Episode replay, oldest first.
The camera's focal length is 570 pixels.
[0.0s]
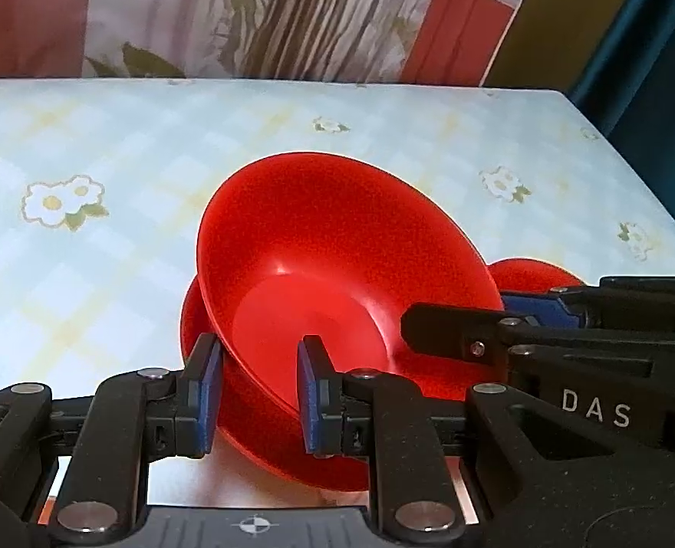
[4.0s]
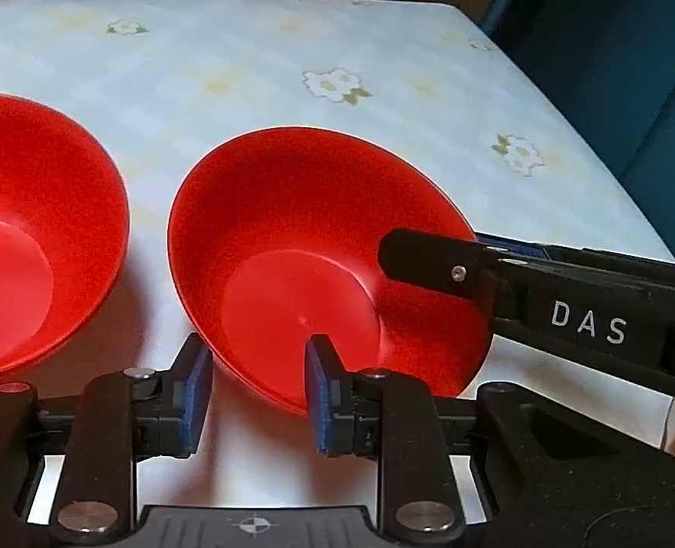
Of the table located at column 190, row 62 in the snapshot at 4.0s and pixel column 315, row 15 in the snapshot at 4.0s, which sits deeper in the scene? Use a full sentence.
In terms of distance to the camera, between the table located at column 190, row 62 in the snapshot at 4.0s and pixel column 315, row 15 in the snapshot at 4.0s the larger belongs to pixel column 315, row 15 in the snapshot at 4.0s.
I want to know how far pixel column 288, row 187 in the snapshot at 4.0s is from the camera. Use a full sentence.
The camera is separated from pixel column 288, row 187 in the snapshot at 4.0s by 21.7 centimeters.
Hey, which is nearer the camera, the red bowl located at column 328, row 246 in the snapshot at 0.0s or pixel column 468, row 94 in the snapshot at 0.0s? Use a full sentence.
Of the red bowl located at column 328, row 246 in the snapshot at 0.0s and pixel column 468, row 94 in the snapshot at 0.0s, nearest the camera position is the red bowl located at column 328, row 246 in the snapshot at 0.0s.
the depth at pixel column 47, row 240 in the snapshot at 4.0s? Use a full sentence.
Seen from the camera, pixel column 47, row 240 in the snapshot at 4.0s lies at a depth of 20.5 centimeters.
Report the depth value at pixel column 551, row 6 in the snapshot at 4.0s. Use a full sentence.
Looking through the camera, pixel column 551, row 6 in the snapshot at 4.0s is about 54.2 centimeters away.
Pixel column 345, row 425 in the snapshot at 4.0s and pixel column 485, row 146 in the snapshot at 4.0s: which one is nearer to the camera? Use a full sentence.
Of pixel column 345, row 425 in the snapshot at 4.0s and pixel column 485, row 146 in the snapshot at 4.0s, the camera is closer to pixel column 345, row 425 in the snapshot at 4.0s.
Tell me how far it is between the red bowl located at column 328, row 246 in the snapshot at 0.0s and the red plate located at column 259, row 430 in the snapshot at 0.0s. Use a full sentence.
From the red bowl located at column 328, row 246 in the snapshot at 0.0s to the red plate located at column 259, row 430 in the snapshot at 0.0s it is 9.2 centimeters.
